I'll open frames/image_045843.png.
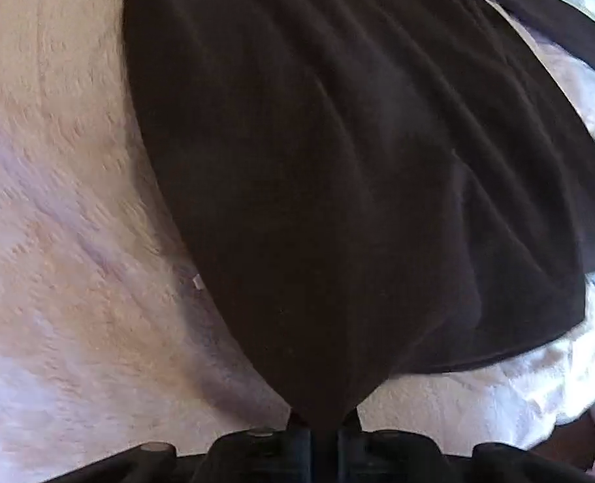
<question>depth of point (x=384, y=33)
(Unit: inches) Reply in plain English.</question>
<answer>Depth: 12.0 inches.</answer>
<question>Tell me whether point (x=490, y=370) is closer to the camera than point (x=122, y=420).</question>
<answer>No</answer>
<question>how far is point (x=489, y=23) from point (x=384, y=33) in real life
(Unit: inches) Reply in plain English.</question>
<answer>6.7 inches</answer>
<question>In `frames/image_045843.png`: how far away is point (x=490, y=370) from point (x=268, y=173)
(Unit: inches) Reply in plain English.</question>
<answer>I get 6.8 inches.</answer>
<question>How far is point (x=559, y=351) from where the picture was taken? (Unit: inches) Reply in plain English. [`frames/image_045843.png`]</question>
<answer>I'd estimate 12.0 inches.</answer>
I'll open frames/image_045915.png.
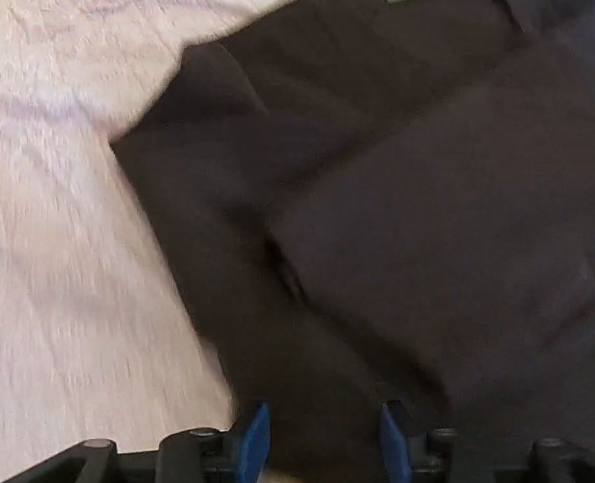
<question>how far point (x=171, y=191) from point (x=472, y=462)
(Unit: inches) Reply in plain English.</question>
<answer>My estimate is 7.4 inches.</answer>
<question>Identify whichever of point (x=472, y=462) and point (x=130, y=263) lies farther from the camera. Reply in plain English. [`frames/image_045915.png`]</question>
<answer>Point (x=130, y=263) sits farther back.</answer>
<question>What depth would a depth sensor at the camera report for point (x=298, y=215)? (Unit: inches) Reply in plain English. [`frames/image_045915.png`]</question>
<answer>Approximately 8.5 inches.</answer>
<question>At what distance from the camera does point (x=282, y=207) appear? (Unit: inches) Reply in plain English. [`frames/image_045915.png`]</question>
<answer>That's 8.7 inches.</answer>
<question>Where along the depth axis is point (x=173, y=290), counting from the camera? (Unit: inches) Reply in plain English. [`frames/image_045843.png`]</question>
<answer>Close to 8.2 inches.</answer>
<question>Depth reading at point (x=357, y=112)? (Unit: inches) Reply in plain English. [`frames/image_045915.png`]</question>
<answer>About 10.3 inches.</answer>
